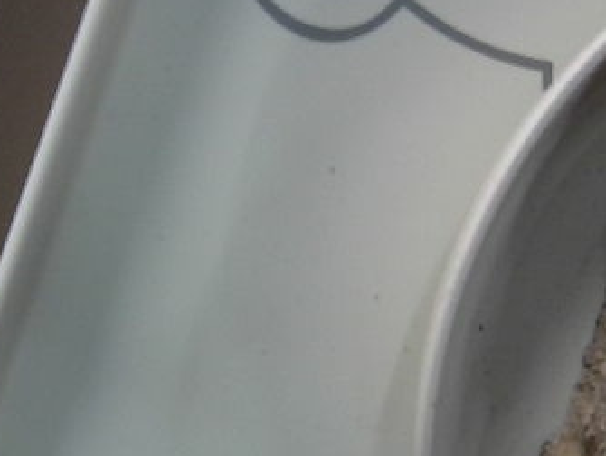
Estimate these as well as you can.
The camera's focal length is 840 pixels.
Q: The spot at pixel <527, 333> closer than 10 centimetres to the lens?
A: No.
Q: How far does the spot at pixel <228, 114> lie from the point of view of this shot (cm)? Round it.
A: Roughly 17 centimetres.
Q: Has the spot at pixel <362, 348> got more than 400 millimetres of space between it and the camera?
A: No.
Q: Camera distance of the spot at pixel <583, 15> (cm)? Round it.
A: Roughly 18 centimetres.
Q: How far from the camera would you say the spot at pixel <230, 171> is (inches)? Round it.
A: Roughly 7 inches.
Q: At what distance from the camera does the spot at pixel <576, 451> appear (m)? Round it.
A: Roughly 0.18 metres.
